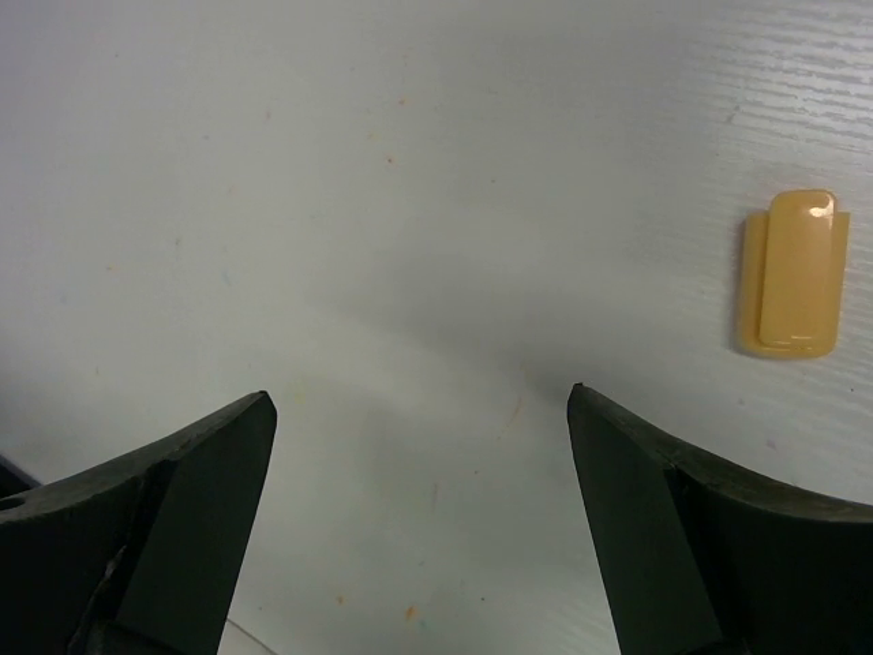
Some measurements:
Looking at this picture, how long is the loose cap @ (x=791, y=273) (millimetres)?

46 millimetres.

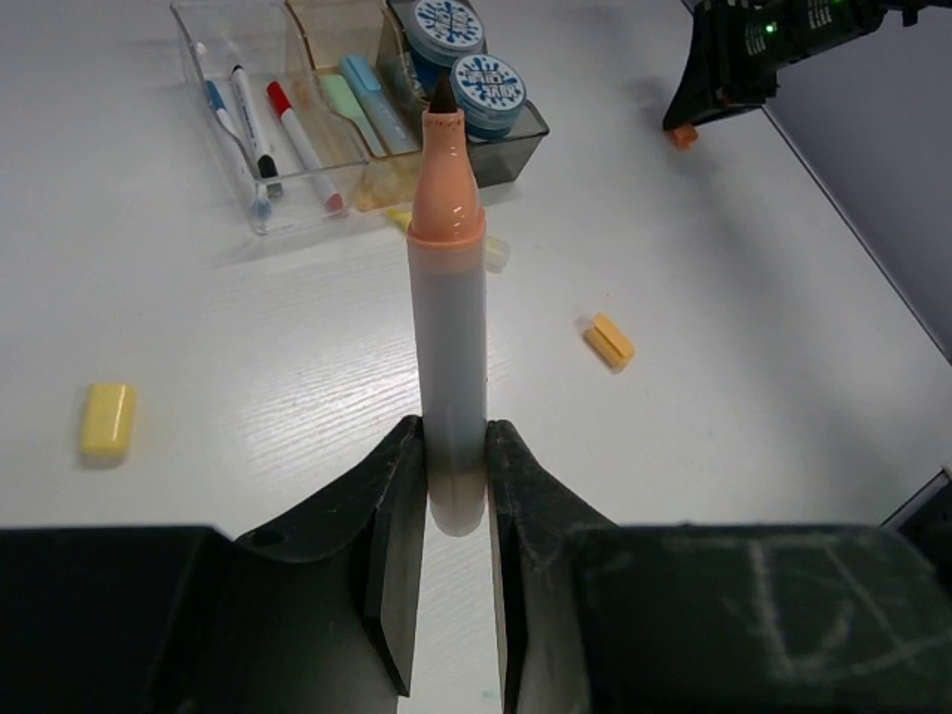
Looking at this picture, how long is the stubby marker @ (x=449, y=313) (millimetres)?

96 millimetres.

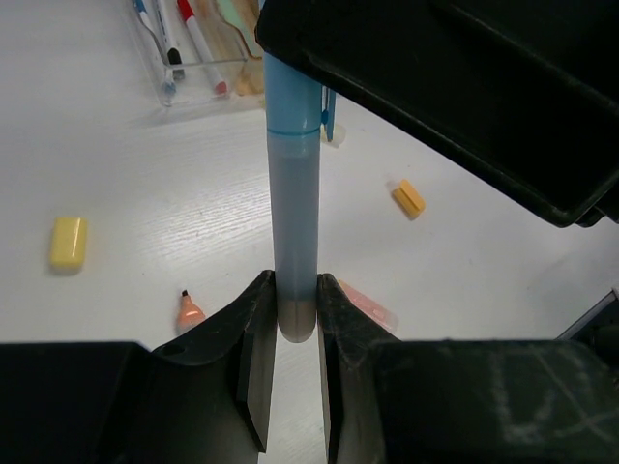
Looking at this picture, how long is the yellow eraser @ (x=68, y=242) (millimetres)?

46 millimetres.

